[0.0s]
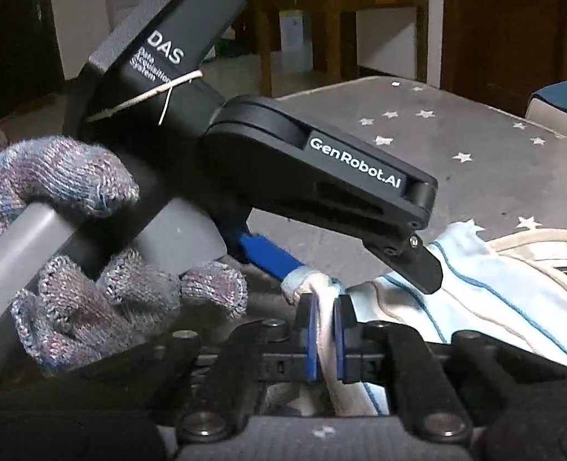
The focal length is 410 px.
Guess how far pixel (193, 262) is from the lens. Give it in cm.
16.7 centimeters

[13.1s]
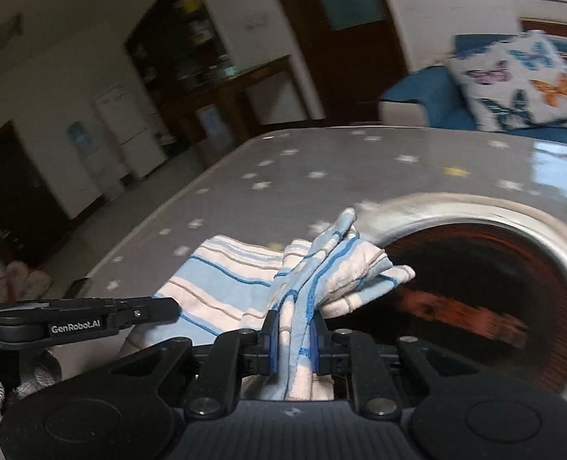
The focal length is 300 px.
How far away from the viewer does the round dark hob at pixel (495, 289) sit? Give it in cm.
19.8 centimeters

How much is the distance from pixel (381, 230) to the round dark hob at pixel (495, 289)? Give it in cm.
13.7 centimeters

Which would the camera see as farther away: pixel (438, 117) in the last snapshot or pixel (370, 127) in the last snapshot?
Pixel (438, 117) in the last snapshot

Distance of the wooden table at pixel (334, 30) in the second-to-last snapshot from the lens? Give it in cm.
187.3 centimeters

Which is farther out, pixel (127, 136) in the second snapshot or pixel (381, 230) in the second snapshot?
Pixel (127, 136) in the second snapshot

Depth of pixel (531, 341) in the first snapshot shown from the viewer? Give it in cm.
21.0 centimeters

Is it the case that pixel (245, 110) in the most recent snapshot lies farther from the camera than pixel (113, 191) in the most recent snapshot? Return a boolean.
False

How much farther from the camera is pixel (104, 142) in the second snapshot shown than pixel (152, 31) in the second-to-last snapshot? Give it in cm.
362.7 centimeters

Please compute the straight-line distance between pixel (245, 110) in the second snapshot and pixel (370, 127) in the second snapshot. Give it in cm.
258.3 centimeters

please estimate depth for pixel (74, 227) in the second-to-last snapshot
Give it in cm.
13.1 centimeters

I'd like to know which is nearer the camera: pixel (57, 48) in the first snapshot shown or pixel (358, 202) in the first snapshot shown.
Pixel (358, 202) in the first snapshot shown

